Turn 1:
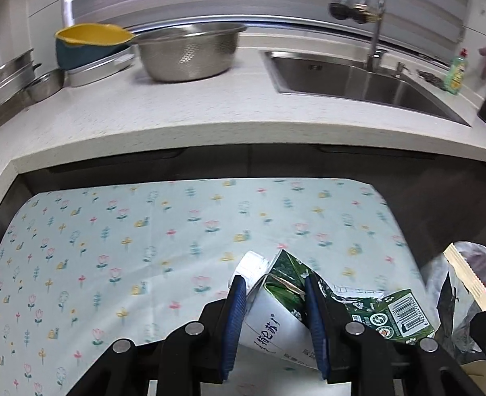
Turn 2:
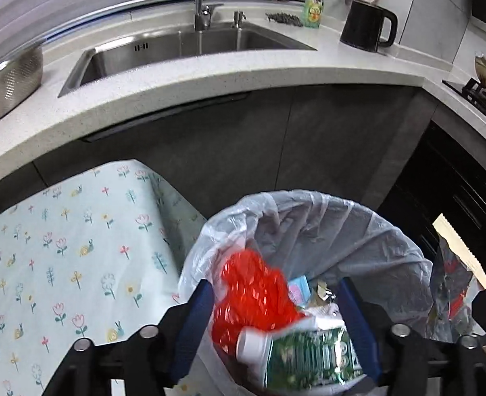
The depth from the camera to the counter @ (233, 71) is 14.4 inches.
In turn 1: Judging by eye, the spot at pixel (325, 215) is 12.4 inches from the camera.
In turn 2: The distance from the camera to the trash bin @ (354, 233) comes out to 11.1 inches.
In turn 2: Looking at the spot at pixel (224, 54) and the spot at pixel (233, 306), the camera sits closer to the spot at pixel (233, 306).
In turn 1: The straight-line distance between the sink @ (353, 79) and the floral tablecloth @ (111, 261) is 34.7 inches.
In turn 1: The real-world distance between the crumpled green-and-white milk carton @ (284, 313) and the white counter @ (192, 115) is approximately 13.4 inches.
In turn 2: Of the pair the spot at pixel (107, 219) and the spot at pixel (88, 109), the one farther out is the spot at pixel (88, 109).
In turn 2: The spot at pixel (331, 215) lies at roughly 11.0 inches from the camera.
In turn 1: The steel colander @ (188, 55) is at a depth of 17.4 inches.
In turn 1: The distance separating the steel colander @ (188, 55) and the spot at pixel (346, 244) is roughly 17.9 inches.
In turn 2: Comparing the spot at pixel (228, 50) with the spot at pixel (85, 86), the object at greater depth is the spot at pixel (228, 50).
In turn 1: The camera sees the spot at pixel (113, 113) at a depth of 15.9 inches.
